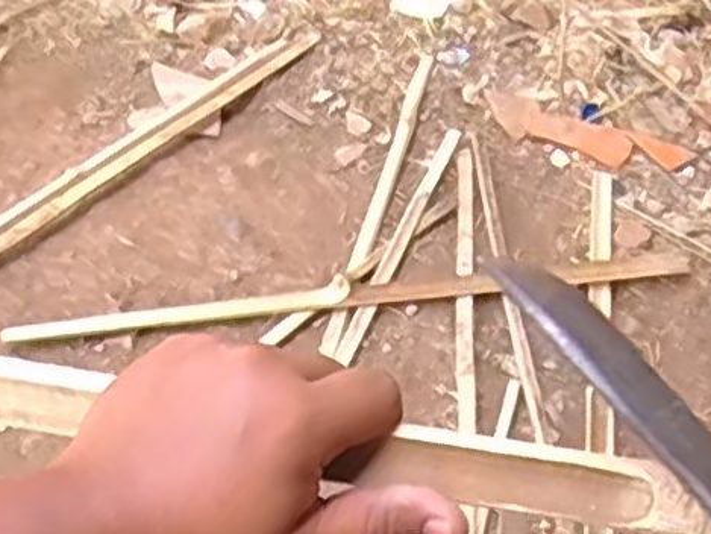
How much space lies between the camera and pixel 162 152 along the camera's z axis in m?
1.348

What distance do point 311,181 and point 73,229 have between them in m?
0.316

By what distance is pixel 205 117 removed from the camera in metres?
1.407

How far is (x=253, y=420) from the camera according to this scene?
0.326 meters

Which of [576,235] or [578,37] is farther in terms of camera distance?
[578,37]

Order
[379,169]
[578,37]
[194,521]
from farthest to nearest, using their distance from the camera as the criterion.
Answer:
[578,37] → [379,169] → [194,521]

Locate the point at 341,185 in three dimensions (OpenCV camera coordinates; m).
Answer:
(-0.018, -0.111, 1.306)

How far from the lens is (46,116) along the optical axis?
1.455 metres

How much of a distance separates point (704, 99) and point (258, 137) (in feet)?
2.180

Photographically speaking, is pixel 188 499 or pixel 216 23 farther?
pixel 216 23

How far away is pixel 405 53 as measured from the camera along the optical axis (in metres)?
1.556

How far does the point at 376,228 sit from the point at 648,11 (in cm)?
66.1

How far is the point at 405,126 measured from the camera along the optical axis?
142.1cm

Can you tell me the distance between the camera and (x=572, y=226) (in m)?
1.251

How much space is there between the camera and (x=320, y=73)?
4.968 feet

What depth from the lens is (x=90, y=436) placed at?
1.151 feet

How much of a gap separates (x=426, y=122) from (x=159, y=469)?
3.792 ft

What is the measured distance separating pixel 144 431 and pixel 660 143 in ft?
3.867

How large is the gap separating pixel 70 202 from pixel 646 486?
1056 millimetres

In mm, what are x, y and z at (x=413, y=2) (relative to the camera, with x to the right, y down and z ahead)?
(100, -458, 1652)

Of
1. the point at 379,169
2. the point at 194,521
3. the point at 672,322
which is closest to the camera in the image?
the point at 194,521

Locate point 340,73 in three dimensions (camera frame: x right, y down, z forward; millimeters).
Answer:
(-24, -305, 1512)
